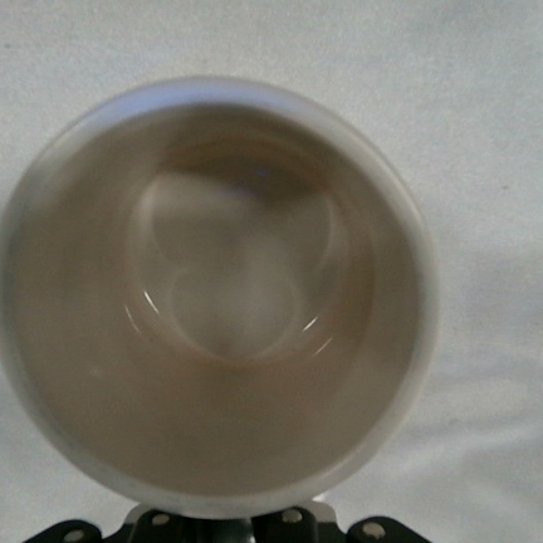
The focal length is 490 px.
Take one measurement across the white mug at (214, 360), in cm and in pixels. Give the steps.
Actual size ~ 12.1 cm
Endpoints: (214, 78), (214, 517)
Apparent size = 517 - 78 = 439 px
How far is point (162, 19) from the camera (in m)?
0.186
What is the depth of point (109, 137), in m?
0.120
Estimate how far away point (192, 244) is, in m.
0.173
